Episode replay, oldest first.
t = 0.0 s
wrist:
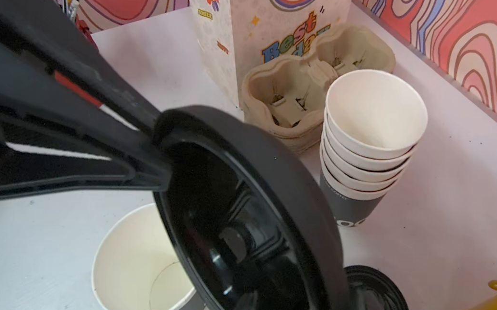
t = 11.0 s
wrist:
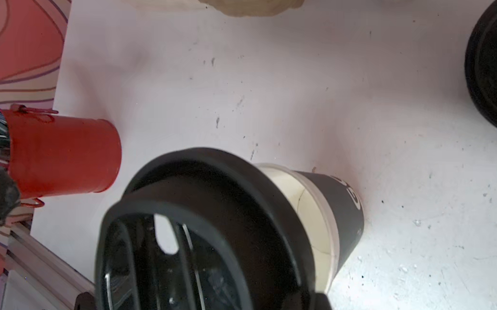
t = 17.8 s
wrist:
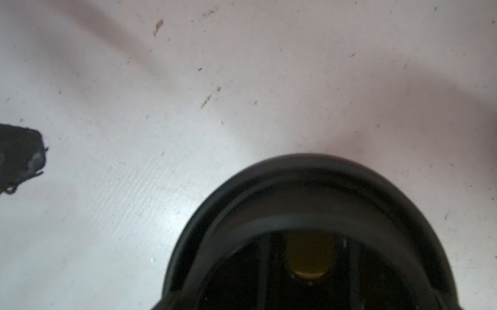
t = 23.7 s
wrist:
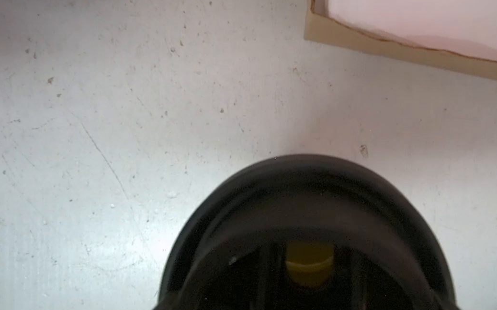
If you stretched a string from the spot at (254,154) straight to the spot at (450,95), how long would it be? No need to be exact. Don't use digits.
five inches
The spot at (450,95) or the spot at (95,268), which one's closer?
the spot at (450,95)
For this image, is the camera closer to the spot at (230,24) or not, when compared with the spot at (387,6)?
nope
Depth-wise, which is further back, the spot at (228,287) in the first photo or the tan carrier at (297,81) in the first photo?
the tan carrier at (297,81) in the first photo
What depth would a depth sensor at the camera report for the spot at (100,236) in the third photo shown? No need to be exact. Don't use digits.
nine inches
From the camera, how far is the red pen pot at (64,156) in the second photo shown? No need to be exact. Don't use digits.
sixteen inches
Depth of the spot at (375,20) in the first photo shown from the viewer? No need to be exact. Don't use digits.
twenty-six inches
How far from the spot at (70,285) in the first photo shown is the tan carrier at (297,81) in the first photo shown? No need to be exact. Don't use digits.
thirteen inches
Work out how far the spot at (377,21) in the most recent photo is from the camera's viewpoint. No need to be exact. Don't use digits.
five inches
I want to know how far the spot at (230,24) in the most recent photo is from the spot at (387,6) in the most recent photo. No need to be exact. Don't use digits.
four inches
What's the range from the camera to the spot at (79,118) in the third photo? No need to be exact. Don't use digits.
nine inches
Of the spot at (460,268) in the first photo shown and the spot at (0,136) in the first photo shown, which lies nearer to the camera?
the spot at (0,136) in the first photo shown
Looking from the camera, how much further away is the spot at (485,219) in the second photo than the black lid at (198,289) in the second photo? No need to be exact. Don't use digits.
four inches
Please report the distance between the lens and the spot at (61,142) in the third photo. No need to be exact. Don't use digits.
ten inches
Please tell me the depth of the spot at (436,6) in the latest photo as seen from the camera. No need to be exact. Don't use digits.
six inches
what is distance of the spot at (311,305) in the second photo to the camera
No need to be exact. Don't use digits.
three inches
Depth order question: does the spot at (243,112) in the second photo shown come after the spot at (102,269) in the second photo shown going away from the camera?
yep
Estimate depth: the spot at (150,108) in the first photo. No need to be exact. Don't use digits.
five inches
